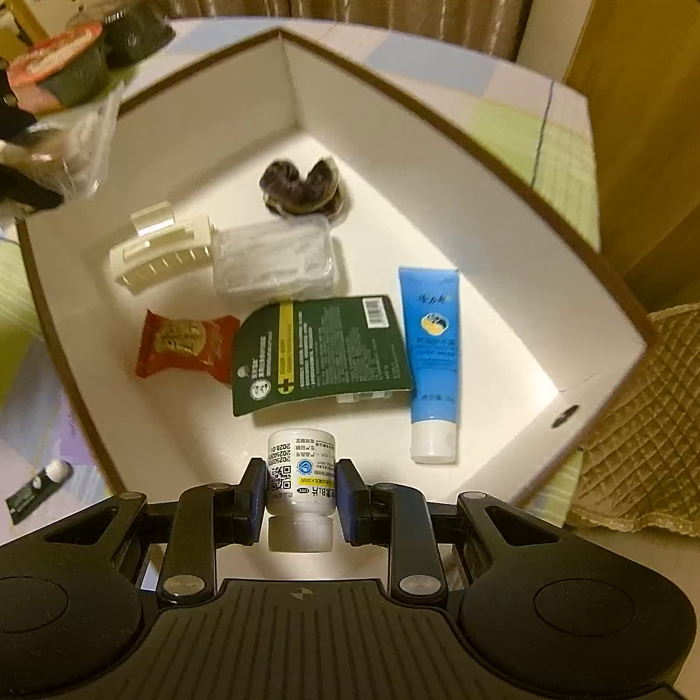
[request] What gripper opening do I need for the green pack in inches?
[reply] 4.3
[request] How far is the green pack near [295, 351] away from the blue tube near [429, 292] in inches?
[reply] 4.2
[request] Guess how far the green pack is from the lens. [inches]
[reply] 9.9
